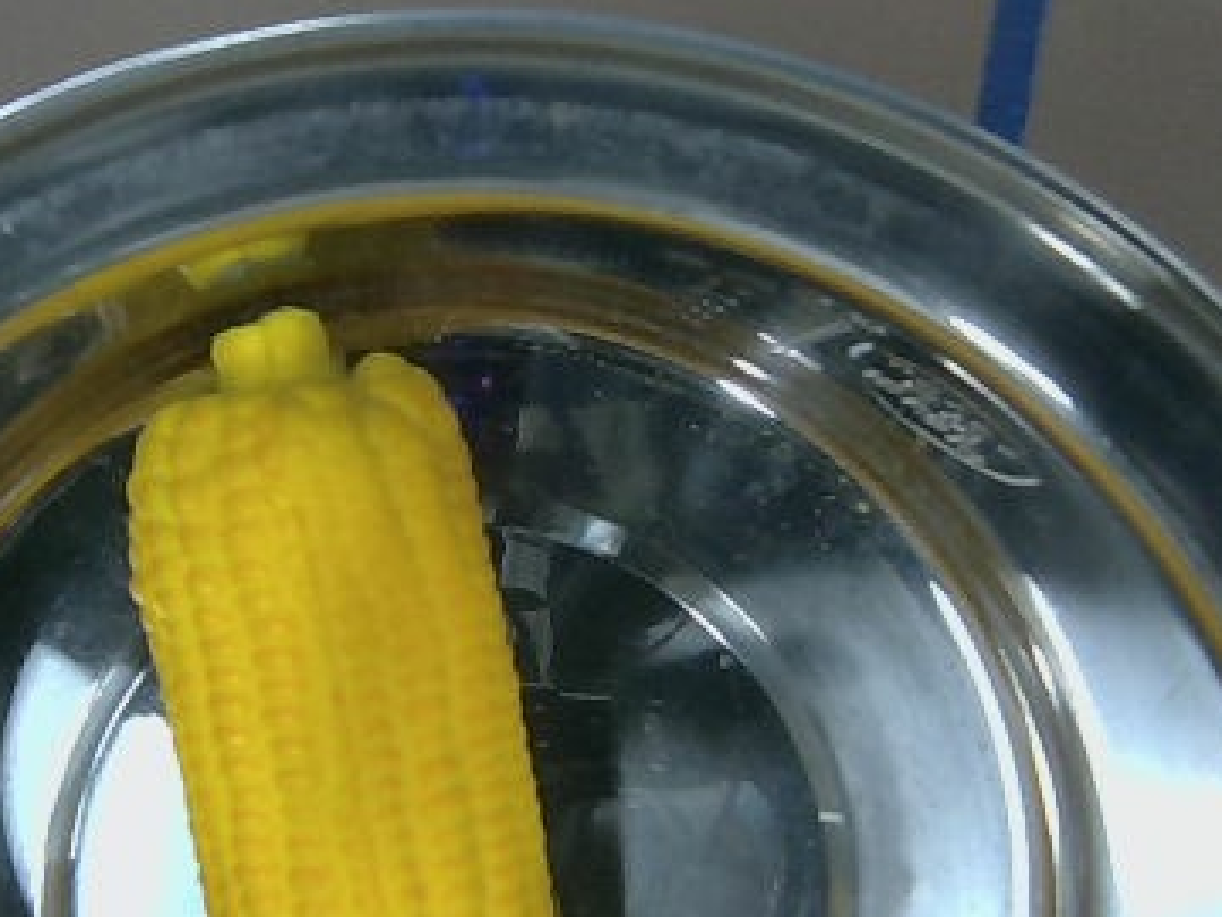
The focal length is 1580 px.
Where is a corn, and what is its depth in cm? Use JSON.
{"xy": [307, 531], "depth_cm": 19.6}
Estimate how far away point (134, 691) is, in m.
0.265
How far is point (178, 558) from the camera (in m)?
0.197
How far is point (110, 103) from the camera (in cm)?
16.9
